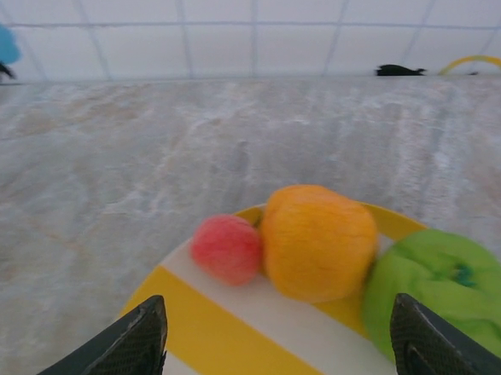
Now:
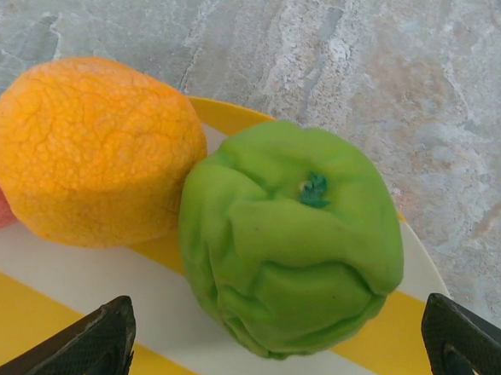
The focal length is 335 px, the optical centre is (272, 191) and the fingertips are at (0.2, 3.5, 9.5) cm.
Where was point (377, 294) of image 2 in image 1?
out of view
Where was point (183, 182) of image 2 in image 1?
[374, 264]
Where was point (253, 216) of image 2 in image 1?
[433, 289]
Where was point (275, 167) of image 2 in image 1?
[436, 259]
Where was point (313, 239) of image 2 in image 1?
[471, 305]
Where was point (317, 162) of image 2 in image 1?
[464, 258]
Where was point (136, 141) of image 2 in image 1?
[354, 240]
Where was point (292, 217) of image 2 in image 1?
[456, 292]
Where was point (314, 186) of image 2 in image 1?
[465, 273]
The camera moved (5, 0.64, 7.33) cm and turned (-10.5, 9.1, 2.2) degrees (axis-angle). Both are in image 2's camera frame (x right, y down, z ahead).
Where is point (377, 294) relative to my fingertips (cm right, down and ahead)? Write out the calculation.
Same point in image 1: out of view, so can't triangulate
Depth by eye ≈ 8.6 cm
Right of the camera = (x - centre x) * depth / focal length = (377 - 272) * 8.6 / 335 = 2.7 cm
Down from the camera = (y - centre y) * depth / focal length = (294 - 191) * 8.6 / 335 = 2.6 cm
Offset = (right, down, depth) - fingertips = (2.7, 2.6, 8.6) - (0.2, 3.5, 9.5) = (2.5, -0.9, -0.9) cm
Between the fingers? maybe
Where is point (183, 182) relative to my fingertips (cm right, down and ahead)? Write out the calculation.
Same point in image 1: (374, 264)
Lens distortion: small
With the camera's turn undone = (374, 264) rotated by (10.5, -9.1, -2.2) degrees = (318, 197)
Disparity in x = 318 - 183 = 135 px
Pixels from centre = 318 - 272 = 46 px
Depth = (focal length * move right - pixels from centre * move ahead) / disparity = (335 * 5 - 46 * 7.33) / 135 = (1675 - 337.18) / 135 = 1337.82 / 135 = 9.9 cm
Right of the camera = (x - centre x) * depth / focal length = (183 - 272) * 9.9 / 335 = -2.6 cm
Down from the camera = (y - centre y) * depth / focal length = (182 - 191) * 9.9 / 335 = -0.3 cm
Offset = (right, down, depth) - fingertips = (-2.6, -0.3, 9.9) - (0.2, 3.5, 9.5) = (-2.8, -3.8, 0.4) cm
Between the fingers? no
